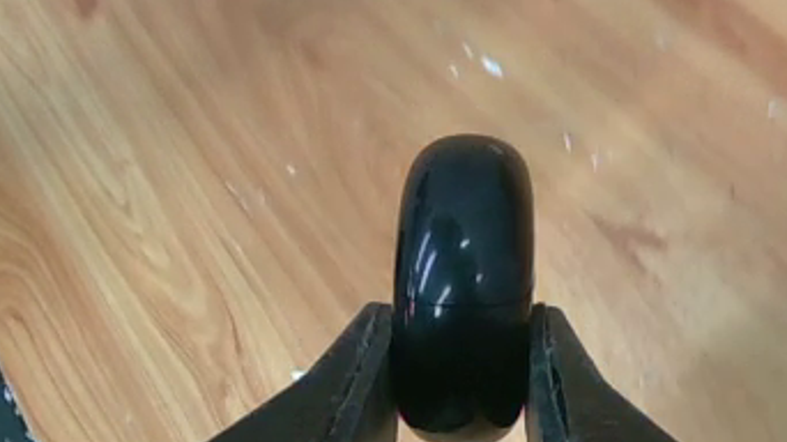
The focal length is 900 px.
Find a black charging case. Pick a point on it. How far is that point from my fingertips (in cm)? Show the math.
Where the fingertips would meet: at (465, 330), depth ≈ 14.9 cm
Black charging case: at (463, 272), depth ≈ 12.5 cm
Forward = object depth − fingertip depth = 12.5 − 14.9 = -2.4 cm
Right of the fingertips ≈ 0.1 cm
Down from the fingertips ≈ -1.1 cm
Distance = √(forward² + right² + down²) = √((-2.4)² + 0.1² + (-1.1)²) = 2.6 cm
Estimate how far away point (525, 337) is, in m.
0.127
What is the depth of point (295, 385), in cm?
10.7
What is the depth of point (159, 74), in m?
0.344
